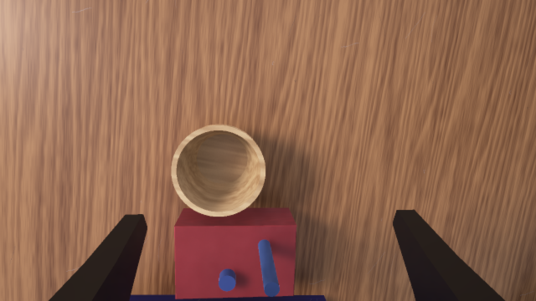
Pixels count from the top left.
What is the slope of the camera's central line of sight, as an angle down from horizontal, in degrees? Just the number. 80
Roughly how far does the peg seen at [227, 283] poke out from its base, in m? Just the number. 0.008
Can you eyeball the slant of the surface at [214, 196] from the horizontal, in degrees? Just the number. 80
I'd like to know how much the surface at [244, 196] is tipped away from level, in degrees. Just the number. 86
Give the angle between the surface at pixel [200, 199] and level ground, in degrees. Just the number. 86
